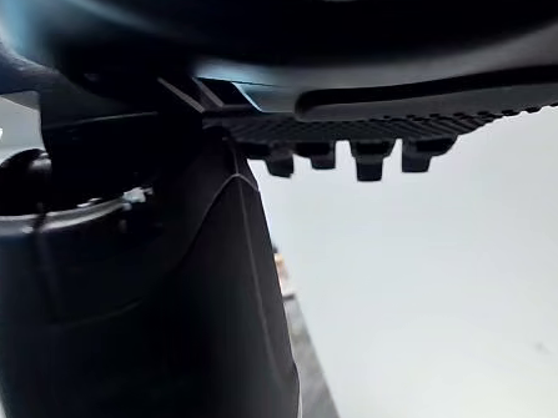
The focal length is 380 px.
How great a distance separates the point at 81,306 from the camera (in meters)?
0.06

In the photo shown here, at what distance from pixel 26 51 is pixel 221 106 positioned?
0.03 m

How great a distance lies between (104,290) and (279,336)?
0.144 feet

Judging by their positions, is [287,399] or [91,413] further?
[287,399]

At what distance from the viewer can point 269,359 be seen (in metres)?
0.08

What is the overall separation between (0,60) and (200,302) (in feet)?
0.19

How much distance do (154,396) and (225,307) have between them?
1.7 cm

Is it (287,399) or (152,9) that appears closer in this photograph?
(152,9)

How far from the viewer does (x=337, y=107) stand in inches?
2.80

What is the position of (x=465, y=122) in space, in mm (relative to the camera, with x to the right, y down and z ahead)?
(42, -20, 82)

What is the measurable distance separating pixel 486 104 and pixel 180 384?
0.07 metres

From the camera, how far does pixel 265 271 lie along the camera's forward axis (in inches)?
3.26

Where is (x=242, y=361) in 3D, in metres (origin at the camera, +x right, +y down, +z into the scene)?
(-0.007, 0.028, 0.074)

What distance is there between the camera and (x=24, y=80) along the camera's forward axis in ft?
0.21

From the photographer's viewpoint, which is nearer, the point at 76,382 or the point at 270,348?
the point at 76,382

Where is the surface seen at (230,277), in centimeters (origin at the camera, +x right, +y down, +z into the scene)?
(-0.9, 1.2, 7.0)

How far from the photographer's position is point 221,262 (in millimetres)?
67

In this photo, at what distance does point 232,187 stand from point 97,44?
0.03 m

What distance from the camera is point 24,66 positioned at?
0.223 feet

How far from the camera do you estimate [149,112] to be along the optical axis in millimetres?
65

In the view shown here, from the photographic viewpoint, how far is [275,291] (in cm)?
8.8
